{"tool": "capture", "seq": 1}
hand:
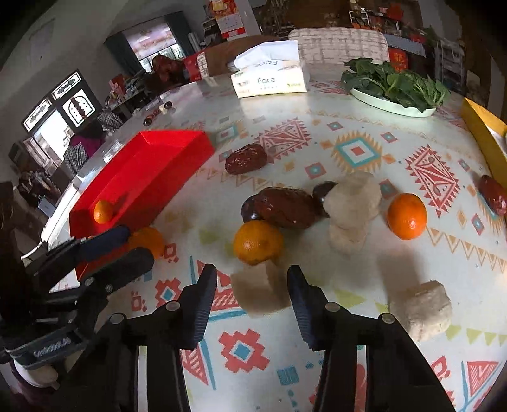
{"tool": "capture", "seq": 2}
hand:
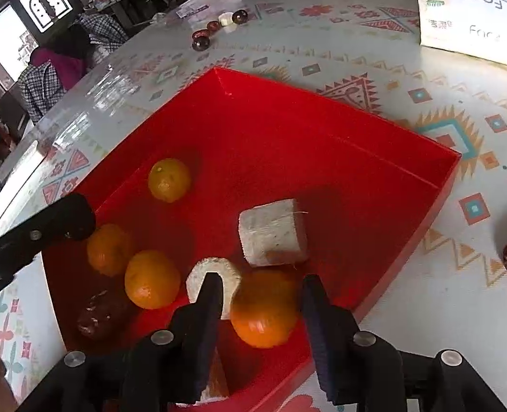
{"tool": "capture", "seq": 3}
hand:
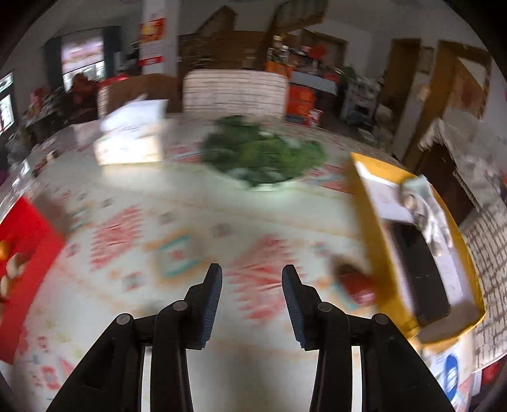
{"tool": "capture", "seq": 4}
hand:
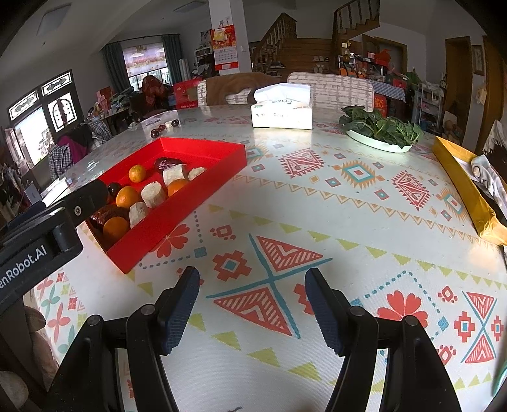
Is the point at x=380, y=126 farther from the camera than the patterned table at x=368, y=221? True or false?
True
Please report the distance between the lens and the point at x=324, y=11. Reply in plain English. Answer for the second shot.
The scene depth at the point at x=324, y=11 is 13.8 inches.
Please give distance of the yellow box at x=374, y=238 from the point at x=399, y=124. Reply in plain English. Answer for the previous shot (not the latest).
From the yellow box at x=374, y=238 to the point at x=399, y=124 it is 119.1 inches.
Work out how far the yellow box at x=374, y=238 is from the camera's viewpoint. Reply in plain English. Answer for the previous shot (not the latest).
Measured from the camera, the yellow box at x=374, y=238 is 7.9 inches away.
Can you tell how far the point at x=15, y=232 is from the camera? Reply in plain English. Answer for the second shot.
The distance from the camera to the point at x=15, y=232 is 4.3 inches.
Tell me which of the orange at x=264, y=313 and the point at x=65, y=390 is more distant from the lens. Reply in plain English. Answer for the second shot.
From the camera's viewpoint, the farther of the orange at x=264, y=313 and the point at x=65, y=390 is the orange at x=264, y=313.
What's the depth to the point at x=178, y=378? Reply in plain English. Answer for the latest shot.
The distance between the camera and the point at x=178, y=378 comes out to 3.7 inches.
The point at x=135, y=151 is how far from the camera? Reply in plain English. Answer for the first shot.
By my estimate, the point at x=135, y=151 is 13.5 inches from the camera.
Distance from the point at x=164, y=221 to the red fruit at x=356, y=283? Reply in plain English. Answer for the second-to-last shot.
The red fruit at x=356, y=283 and the point at x=164, y=221 sit about 8.6 inches from each other.
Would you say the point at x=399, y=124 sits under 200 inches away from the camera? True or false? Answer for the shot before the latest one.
True
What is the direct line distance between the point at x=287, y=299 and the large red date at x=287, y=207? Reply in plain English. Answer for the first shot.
Taking depth into account, the point at x=287, y=299 and the large red date at x=287, y=207 are 2.1 inches apart.
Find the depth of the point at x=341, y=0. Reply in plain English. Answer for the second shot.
In camera coordinates, the point at x=341, y=0 has a depth of 14.4 inches.
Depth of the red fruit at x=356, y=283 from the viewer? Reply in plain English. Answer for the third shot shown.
The red fruit at x=356, y=283 sits 6.2 inches from the camera.
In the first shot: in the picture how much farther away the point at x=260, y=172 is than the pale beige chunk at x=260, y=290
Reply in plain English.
Depth-wise, the point at x=260, y=172 exceeds the pale beige chunk at x=260, y=290 by 3.5 inches.
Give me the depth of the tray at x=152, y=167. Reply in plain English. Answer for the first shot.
Looking through the camera, the tray at x=152, y=167 is about 10.8 inches away.
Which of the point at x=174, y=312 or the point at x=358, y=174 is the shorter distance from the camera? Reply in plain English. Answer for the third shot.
In the comparison between the point at x=174, y=312 and the point at x=358, y=174, the closer to the camera is the point at x=174, y=312.
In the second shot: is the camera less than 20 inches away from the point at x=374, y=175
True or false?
True
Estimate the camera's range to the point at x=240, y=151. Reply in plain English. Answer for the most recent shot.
By my estimate, the point at x=240, y=151 is 11.0 inches from the camera.
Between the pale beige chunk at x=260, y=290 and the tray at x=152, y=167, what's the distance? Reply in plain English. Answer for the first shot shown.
The straight-line distance between the pale beige chunk at x=260, y=290 and the tray at x=152, y=167 is 10.4 inches.
